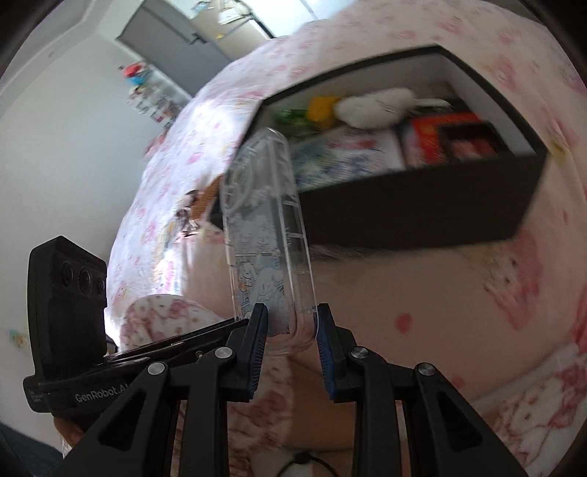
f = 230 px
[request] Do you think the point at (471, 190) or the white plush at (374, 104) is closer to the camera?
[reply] the point at (471, 190)
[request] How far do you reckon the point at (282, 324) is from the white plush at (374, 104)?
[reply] around 24.5 cm
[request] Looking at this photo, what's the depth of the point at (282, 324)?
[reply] around 11.9 cm
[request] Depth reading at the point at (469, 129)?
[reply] around 15.4 cm
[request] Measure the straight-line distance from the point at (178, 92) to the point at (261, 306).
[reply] around 282.6 cm
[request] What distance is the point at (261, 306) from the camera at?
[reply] around 11.6 cm
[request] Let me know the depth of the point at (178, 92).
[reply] around 187.4 cm
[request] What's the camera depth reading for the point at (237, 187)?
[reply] around 15.6 cm
